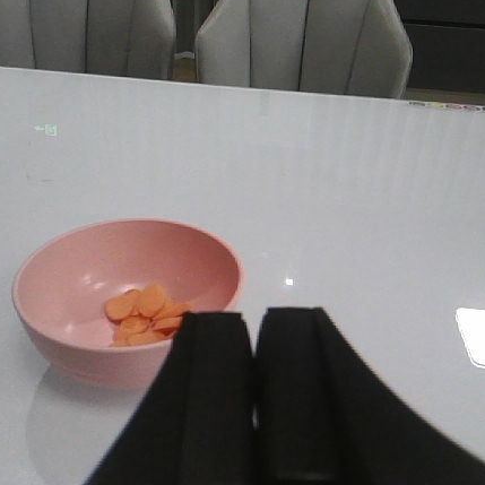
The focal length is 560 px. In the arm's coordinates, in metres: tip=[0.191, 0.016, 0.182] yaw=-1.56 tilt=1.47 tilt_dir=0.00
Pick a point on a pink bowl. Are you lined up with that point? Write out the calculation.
Pink bowl: at (65, 284)
Where the gripper would land if it went straight down: (255, 353)
Gap right in the picture ~ -0.118 m
Gap up in the picture ~ 0.213 m
Picture right, in the arm's axes = (cos(yaw), sin(yaw)) = (cos(-1.56), sin(-1.56)) = (0.011, -1.000)
Picture up, in the arm's axes = (-sin(yaw), cos(yaw)) = (1.000, 0.011)
Move = gap right * picture right + gap up * picture up = -0.118 * (0.011, -1.000) + 0.213 * (1.000, 0.011) = (0.212, 0.120) m
Goal = tip + move = (0.191, 0.016) + (0.212, 0.120) = (0.403, 0.136) m
Length of the move = sqrt(0.212**2 + 0.120**2) = 0.244 m
Lined up (within 0.02 m)? 0.244 >= 0.02, so no
